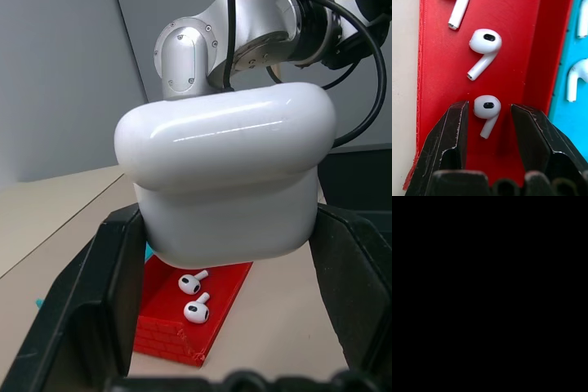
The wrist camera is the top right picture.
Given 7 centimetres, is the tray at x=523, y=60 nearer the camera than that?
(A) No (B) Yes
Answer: A
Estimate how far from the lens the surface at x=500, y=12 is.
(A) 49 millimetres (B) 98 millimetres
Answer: B
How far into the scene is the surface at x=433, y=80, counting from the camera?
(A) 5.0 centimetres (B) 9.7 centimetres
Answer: B
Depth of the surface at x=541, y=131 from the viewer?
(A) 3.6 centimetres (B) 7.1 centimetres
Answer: B
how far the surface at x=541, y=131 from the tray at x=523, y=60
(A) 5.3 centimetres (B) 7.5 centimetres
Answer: A
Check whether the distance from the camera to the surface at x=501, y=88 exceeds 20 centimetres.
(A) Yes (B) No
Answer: B
